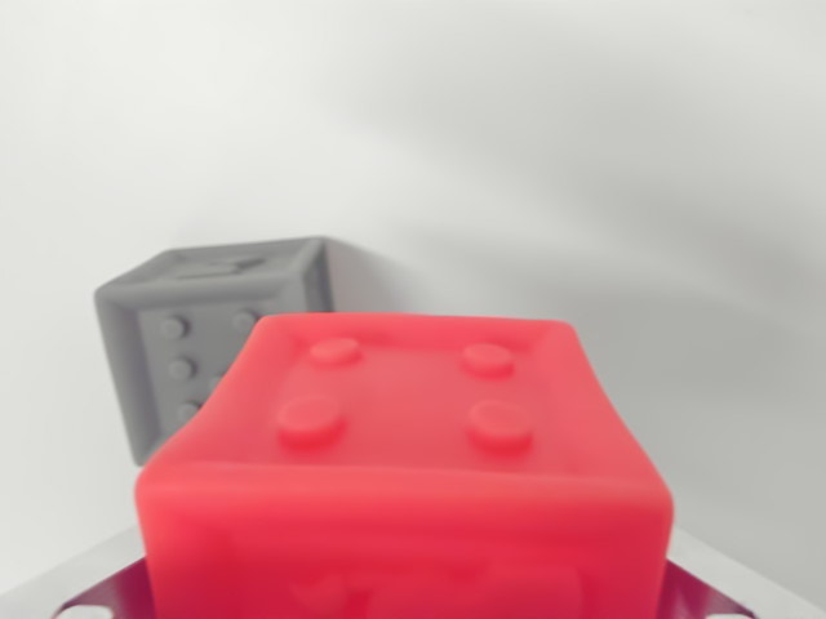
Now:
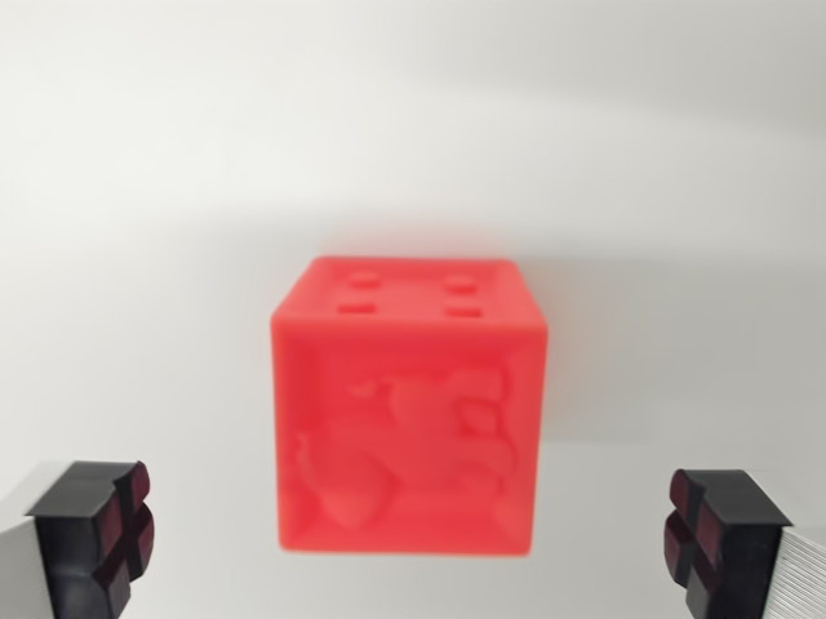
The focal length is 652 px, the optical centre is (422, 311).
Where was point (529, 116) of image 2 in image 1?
out of view
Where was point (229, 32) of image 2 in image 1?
out of view
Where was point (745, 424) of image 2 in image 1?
out of view
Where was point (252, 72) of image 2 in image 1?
out of view
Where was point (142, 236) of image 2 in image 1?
out of view
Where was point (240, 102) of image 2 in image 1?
out of view
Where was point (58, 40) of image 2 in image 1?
out of view
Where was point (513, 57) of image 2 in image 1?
out of view
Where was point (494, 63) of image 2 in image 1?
out of view
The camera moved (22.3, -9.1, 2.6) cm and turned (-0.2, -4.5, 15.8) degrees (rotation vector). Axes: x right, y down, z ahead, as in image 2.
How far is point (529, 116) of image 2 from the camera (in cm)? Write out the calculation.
Same point in image 1: out of view, so can't triangulate
Depth ~ 16.4 cm
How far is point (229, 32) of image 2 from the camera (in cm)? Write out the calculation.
Same point in image 1: out of view, so can't triangulate
Depth ~ 15.8 cm
